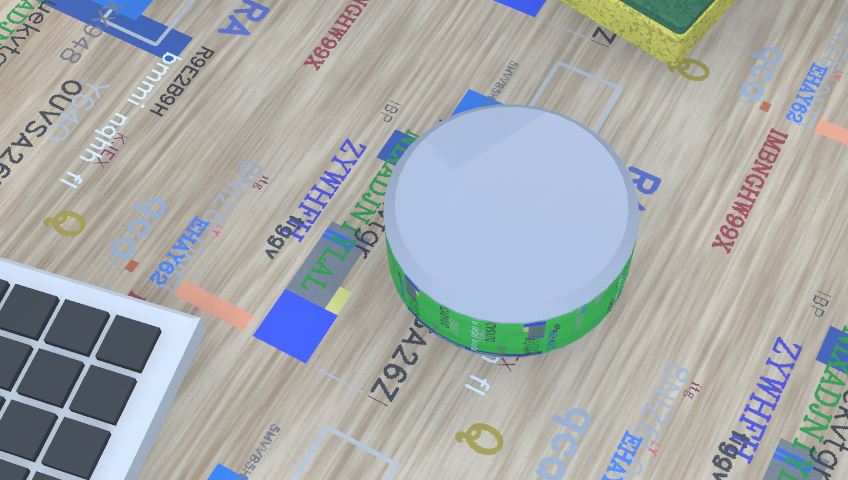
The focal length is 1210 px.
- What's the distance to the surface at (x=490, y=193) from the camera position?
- Maybe 40.0 cm.
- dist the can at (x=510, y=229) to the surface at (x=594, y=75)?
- My estimate is 10.2 cm.
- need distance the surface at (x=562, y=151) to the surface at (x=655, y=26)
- Roughly 8.0 cm in a straight line.
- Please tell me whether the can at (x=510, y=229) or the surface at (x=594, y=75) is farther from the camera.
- I'd go with the surface at (x=594, y=75).
